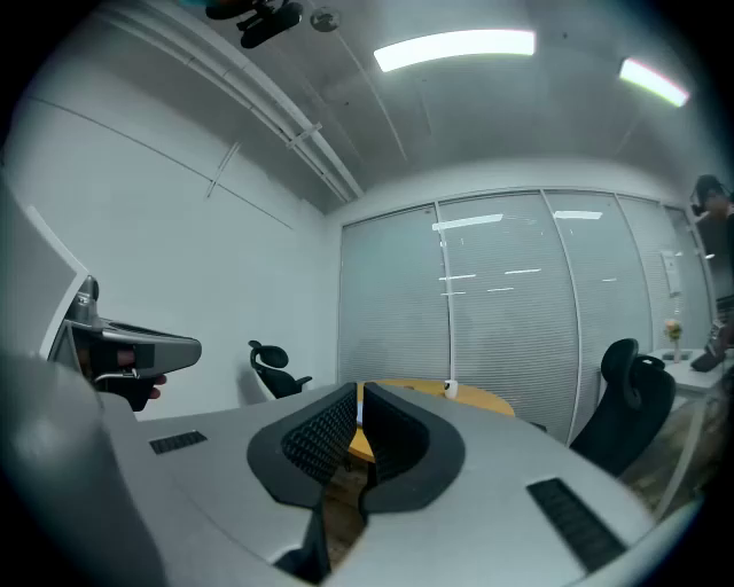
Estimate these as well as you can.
estimated depth of the cup at x=450, y=391: 0.8 meters
estimated depth of the table at x=487, y=400: 0.7 meters
estimated depth of the spot at x=498, y=240: 1.2 meters
estimated depth of the spot at x=487, y=345: 1.1 meters
estimated depth of the spot at x=278, y=241: 1.4 meters
